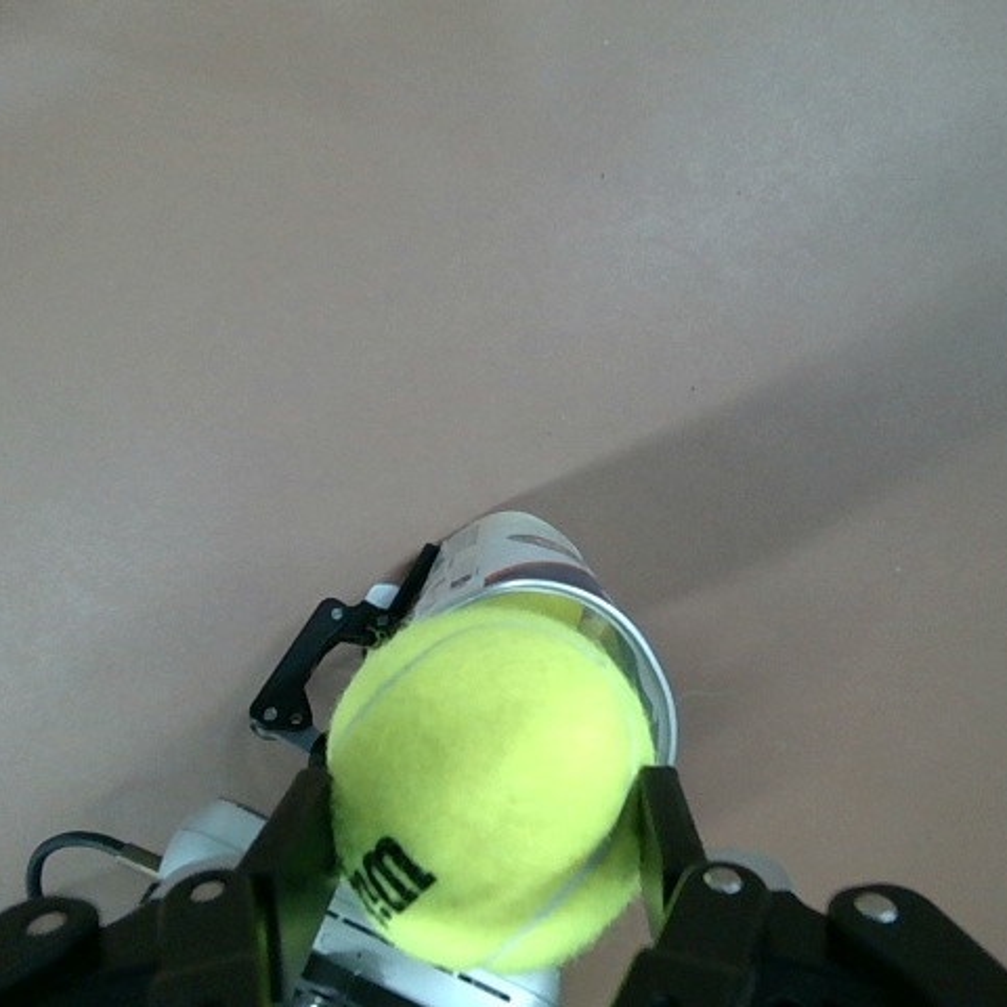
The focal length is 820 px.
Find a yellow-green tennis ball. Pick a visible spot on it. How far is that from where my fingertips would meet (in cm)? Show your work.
Where the fingertips would meet: at (486, 802), depth ≈ 16.4 cm
Yellow-green tennis ball: at (489, 739), depth ≈ 14.4 cm
Forward = object depth - fingertip depth = 14.4 - 16.4 = -2.0 cm
Right of the fingertips ≈ 0.2 cm
Down from the fingertips ≈ -1.8 cm
Straight-line distance = √(forward² + right² + down²) = √((-2.0)² + 0.2² + (-1.8)²) = 2.7 cm
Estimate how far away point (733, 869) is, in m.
0.114
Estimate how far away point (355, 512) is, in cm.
39.4
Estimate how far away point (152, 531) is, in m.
0.390
